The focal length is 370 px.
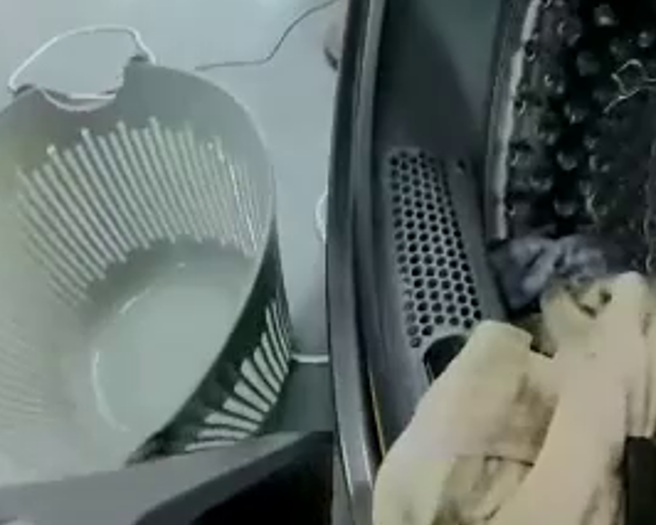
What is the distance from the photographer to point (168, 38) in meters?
0.88

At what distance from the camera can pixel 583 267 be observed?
291mm

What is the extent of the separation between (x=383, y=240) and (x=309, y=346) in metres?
0.32

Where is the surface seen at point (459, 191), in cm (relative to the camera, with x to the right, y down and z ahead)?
(7.6, -4.3, 20.9)

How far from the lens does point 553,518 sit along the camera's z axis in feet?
0.25

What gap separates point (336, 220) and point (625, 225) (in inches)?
13.04

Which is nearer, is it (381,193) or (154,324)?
(381,193)

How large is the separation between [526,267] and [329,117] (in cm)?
57.2

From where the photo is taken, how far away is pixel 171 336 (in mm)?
467

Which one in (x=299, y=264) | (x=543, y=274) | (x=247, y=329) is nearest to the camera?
(x=247, y=329)

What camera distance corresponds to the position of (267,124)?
72.7cm

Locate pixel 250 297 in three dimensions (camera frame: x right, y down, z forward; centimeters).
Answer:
(-4.5, 2.0, 22.5)

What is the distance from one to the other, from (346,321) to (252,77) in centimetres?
72.0

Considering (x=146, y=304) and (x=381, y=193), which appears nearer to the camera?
(x=381, y=193)

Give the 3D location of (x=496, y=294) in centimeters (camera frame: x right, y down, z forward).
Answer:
(8.8, 1.7, 18.2)

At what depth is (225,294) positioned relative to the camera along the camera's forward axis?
481mm

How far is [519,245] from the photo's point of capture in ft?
0.98

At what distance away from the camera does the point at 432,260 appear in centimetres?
20.1

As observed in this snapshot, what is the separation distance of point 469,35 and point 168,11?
109.9 cm

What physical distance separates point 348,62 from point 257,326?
0.602ft

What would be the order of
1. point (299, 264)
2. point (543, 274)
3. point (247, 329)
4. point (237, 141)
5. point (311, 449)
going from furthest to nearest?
point (299, 264), point (237, 141), point (543, 274), point (247, 329), point (311, 449)

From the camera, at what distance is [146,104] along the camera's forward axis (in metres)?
0.37

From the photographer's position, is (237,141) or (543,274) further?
(237,141)
